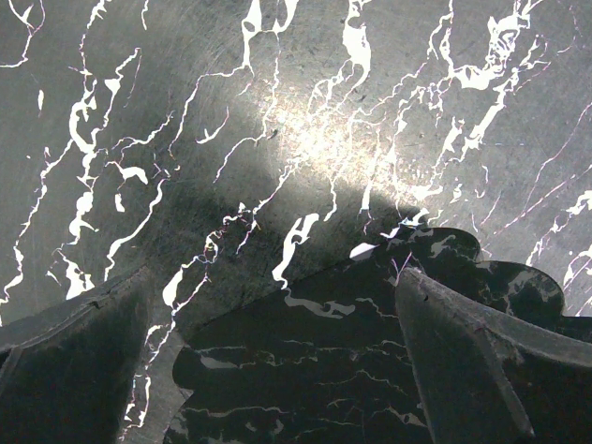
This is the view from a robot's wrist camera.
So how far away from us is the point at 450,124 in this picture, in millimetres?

The camera is 264 millimetres from the point at 450,124.

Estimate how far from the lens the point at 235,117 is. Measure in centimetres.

It's about 23.7 centimetres away.

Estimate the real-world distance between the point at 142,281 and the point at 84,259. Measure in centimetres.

About 13.6 centimetres.

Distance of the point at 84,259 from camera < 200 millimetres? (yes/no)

No

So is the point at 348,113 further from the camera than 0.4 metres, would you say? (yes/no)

No

